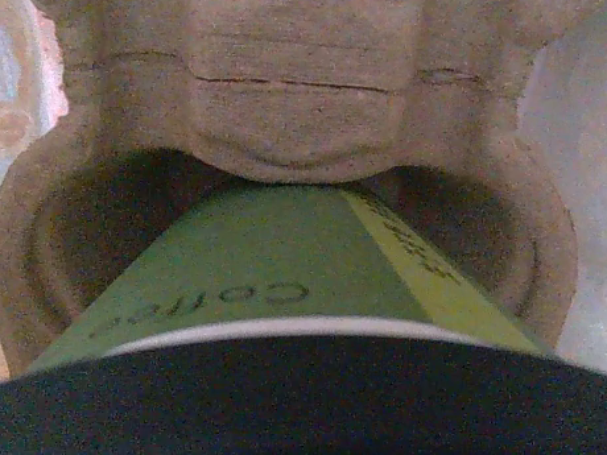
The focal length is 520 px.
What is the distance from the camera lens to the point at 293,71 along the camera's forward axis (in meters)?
0.086

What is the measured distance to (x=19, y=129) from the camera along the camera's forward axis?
122 millimetres

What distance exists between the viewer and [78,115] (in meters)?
0.091

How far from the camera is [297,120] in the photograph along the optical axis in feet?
0.292

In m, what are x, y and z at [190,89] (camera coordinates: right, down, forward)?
(-0.019, -0.023, 0.088)

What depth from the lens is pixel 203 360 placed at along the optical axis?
0.042 metres

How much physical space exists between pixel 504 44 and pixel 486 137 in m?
0.016

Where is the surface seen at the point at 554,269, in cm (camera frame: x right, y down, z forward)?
(5.1, 0.9, 10.6)

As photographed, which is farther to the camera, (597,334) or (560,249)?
(597,334)

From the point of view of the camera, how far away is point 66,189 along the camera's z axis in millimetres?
98

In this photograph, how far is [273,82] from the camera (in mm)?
86

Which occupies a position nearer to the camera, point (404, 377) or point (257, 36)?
point (404, 377)

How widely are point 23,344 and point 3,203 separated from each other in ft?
0.095

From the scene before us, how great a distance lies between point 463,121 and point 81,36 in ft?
0.221

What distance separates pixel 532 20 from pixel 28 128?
10.9 cm

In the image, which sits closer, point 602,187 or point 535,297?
point 535,297

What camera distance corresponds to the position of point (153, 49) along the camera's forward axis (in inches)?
3.44
